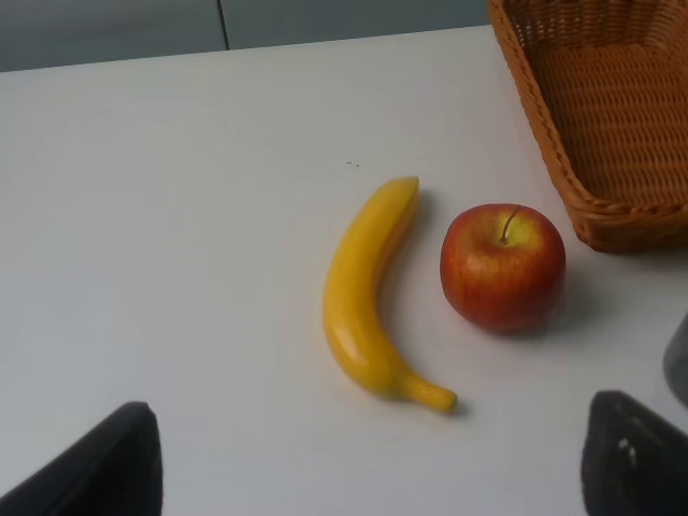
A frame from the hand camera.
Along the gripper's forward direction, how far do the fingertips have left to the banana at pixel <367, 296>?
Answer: ~28.3cm
